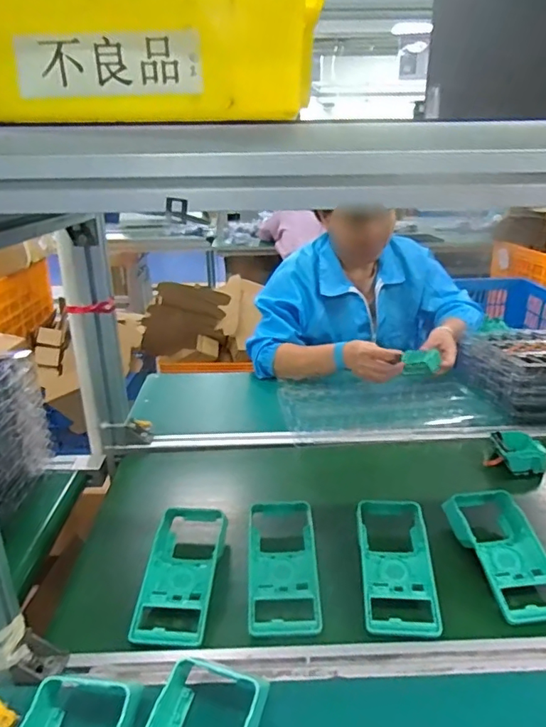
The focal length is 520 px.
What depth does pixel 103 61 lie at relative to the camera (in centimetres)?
34.1

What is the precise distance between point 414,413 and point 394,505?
13.58 inches

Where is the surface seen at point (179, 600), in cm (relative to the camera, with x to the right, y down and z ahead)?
(-10.5, 26.7, 58.2)

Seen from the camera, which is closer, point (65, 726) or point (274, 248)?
point (65, 726)

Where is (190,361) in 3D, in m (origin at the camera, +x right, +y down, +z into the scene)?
(-0.325, -0.010, 2.042)

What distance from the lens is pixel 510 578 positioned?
1.950 ft

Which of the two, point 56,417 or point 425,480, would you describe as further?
point 56,417

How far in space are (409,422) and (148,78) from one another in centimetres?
75.1

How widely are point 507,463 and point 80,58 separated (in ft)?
2.537

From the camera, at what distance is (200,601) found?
58.0 cm

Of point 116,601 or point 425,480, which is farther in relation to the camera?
point 425,480

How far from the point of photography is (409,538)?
2.241ft

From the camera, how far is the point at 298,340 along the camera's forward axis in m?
1.198

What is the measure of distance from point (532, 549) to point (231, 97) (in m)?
0.602

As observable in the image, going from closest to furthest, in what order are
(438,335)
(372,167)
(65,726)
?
1. (372,167)
2. (65,726)
3. (438,335)

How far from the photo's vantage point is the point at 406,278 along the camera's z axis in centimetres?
126.7

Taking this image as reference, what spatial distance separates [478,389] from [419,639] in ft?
2.028

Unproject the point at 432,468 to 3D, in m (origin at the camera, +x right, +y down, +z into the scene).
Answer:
(0.278, 0.184, 0.898)

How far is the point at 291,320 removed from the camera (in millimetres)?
1155

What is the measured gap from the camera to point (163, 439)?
0.920 metres

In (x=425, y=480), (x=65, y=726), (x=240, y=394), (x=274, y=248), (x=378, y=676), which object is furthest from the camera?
(x=274, y=248)

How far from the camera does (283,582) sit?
605mm

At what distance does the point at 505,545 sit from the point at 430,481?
0.238 meters
